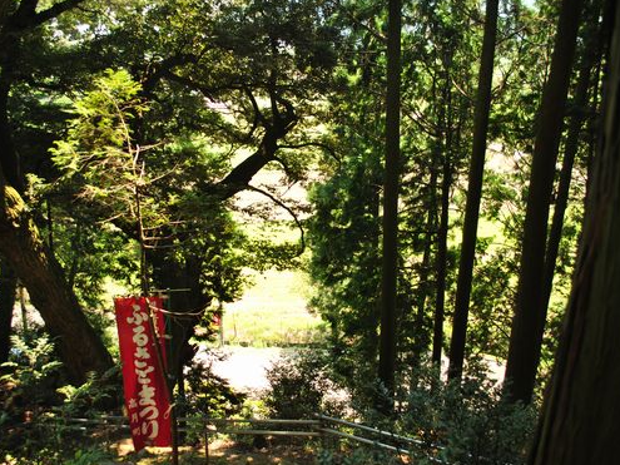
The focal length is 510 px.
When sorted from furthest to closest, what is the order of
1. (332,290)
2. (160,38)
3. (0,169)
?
(332,290) → (160,38) → (0,169)

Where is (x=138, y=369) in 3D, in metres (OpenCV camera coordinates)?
(-2.06, 1.64, 6.10)

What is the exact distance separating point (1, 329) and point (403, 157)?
11.7 m

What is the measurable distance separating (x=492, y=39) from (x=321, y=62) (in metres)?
2.82

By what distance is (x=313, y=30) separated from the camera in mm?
9324

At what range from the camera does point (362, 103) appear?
12516mm

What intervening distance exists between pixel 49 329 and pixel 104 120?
4.83 m

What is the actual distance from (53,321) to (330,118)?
7.00m

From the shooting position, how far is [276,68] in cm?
911

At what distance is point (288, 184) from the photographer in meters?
13.3

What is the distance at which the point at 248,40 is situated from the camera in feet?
28.7

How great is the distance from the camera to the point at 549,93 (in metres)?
6.15

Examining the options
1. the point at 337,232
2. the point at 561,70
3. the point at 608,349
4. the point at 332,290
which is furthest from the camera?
the point at 332,290

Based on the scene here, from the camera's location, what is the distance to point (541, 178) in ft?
20.7

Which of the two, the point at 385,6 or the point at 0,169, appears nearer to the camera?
the point at 0,169

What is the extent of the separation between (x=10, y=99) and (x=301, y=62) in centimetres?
711

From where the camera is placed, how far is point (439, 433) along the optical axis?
380 cm

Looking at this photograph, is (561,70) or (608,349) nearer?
(608,349)

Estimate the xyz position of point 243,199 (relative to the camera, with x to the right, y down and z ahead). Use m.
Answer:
(-1.65, -0.81, 12.66)

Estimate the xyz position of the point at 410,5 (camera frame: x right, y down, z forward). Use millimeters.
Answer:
(2151, -4883, 11116)

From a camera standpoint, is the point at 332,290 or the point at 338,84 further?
the point at 332,290

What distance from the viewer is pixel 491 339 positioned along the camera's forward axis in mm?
14292

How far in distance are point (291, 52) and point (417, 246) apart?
22.1 feet
